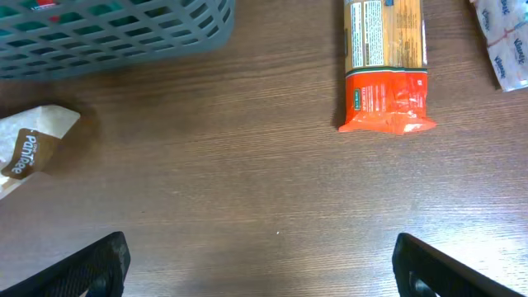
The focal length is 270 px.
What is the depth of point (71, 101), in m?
0.39
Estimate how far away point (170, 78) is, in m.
0.36
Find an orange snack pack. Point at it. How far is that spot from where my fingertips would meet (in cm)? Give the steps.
Where the fingertips would meet: at (261, 246), depth: about 9.5 cm
Orange snack pack: at (384, 23), depth: about 29.3 cm
Forward = object depth - fingertip depth = 29.3 - 9.5 = 19.8 cm
Right of the fingertips: about 13.5 cm
Down from the fingertips: about -17.2 cm
Straight-line distance = sqrt(forward^2 + right^2 + down^2) = sqrt(19.8^2 + 13.5^2 + (-17.2)^2) = 29.5 cm
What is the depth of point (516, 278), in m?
0.28
